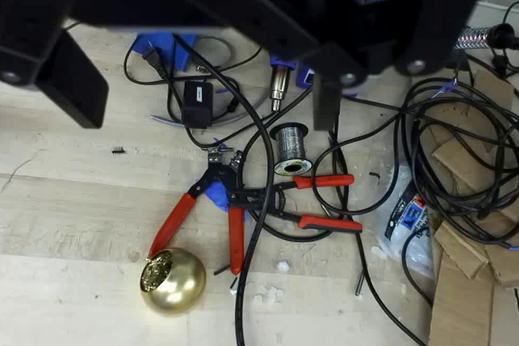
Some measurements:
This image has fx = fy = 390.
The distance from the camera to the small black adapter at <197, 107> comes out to 489 millimeters.
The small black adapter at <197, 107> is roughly 40 millimeters across.
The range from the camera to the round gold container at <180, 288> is 379 millimeters.
